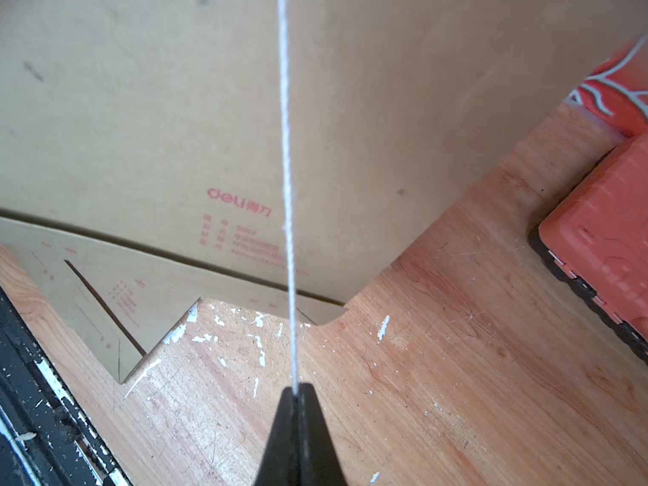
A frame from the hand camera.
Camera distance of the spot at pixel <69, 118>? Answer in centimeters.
About 7.9 centimeters.
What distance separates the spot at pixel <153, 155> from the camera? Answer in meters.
About 0.091 meters.
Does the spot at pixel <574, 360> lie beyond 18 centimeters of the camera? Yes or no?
Yes.
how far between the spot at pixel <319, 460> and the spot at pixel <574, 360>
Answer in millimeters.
About 415 millimeters.
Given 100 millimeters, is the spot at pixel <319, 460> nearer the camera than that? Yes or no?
Yes.
